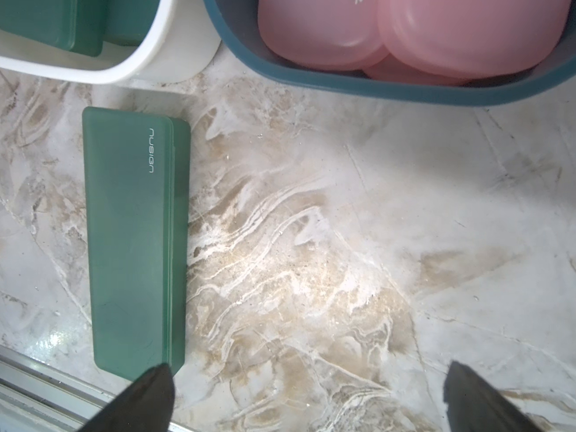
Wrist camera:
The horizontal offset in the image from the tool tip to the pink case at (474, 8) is 6.1 cm to the right.
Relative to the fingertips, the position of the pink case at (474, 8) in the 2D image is higher.
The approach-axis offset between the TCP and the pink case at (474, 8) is 7.2 cm.
